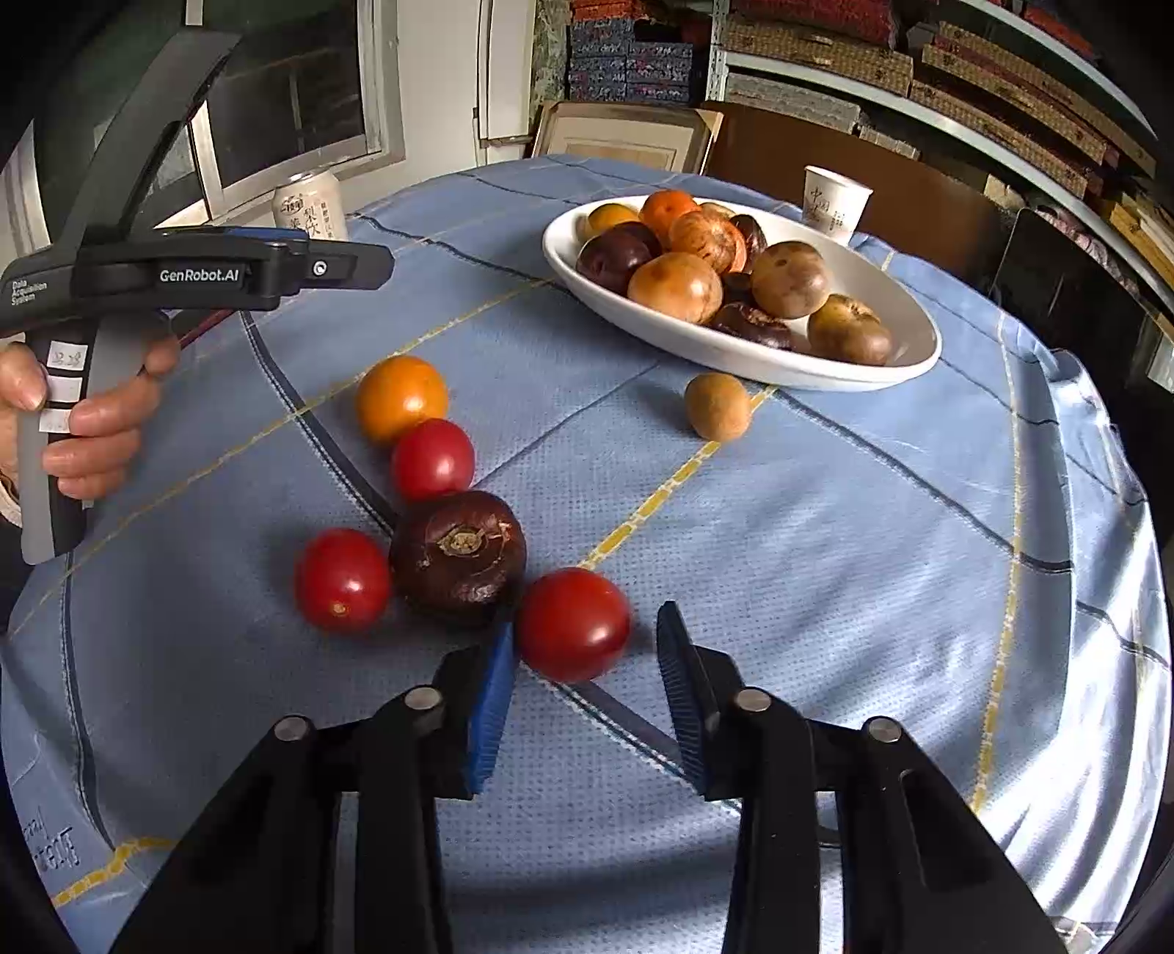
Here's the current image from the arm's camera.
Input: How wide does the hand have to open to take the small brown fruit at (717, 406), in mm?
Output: 27 mm.
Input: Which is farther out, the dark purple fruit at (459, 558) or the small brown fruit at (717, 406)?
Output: The small brown fruit.
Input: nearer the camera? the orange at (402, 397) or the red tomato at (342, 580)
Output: The red tomato.
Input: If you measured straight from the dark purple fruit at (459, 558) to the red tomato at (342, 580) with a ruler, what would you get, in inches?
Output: 1.3 in.
